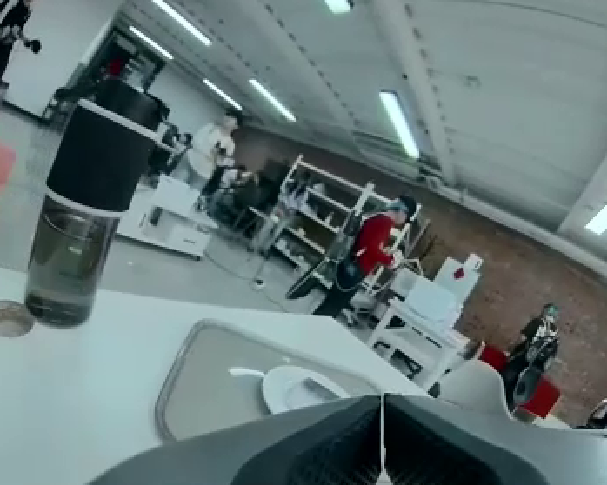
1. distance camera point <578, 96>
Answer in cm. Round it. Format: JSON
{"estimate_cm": 120}
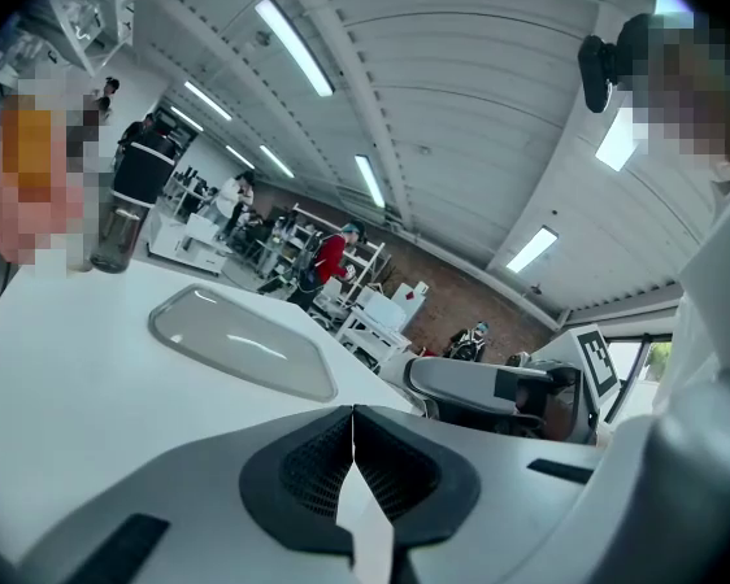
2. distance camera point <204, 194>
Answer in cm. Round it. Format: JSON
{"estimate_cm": 391}
